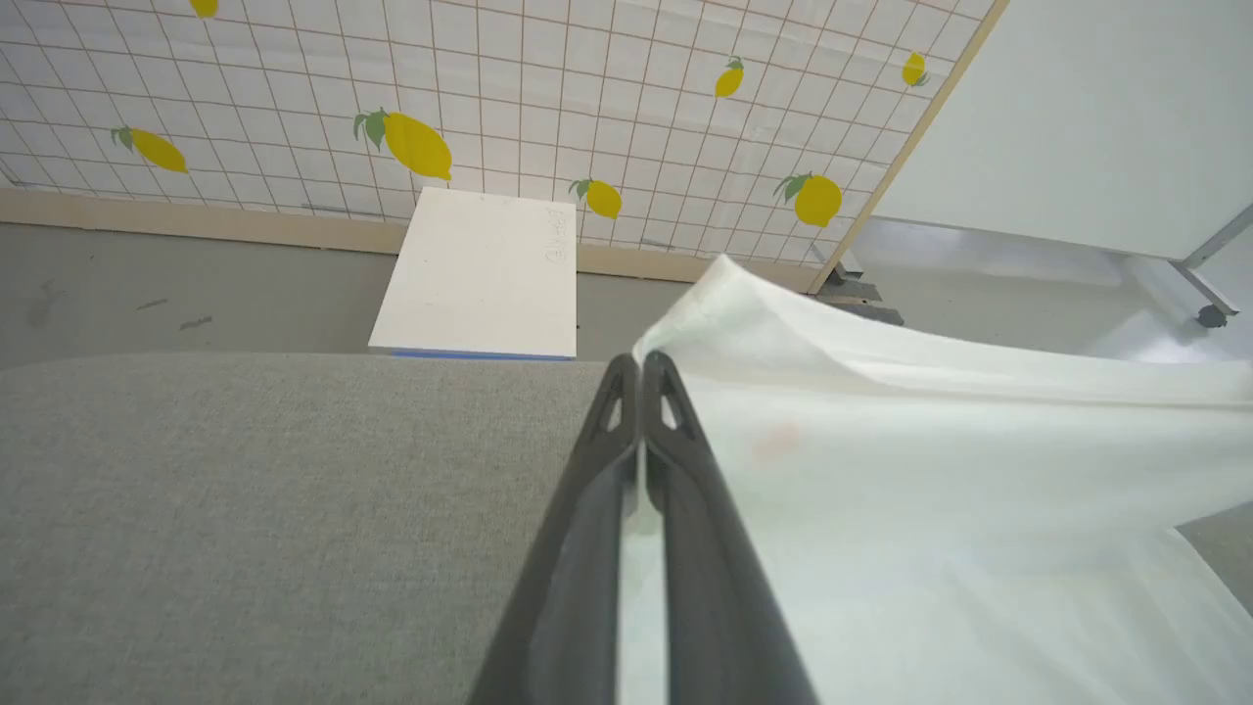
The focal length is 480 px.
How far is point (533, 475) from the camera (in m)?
0.231
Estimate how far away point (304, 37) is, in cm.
53.8
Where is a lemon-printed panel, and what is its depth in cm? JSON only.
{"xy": [587, 98], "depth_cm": 62.1}
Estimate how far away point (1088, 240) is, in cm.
114.5
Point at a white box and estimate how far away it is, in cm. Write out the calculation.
Position in the image: (480, 274)
Edges: (394, 269), (576, 277)
Size in the image = sqrt((576 - 394)^2 + (277 - 269)^2) = 182 px
Physical size ≈ 22.7 cm
Distance = focal length * physical size / size in the image = 480 * 22.7 / 182 = 59.9 cm
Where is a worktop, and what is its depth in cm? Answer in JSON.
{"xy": [246, 490], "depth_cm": 20.6}
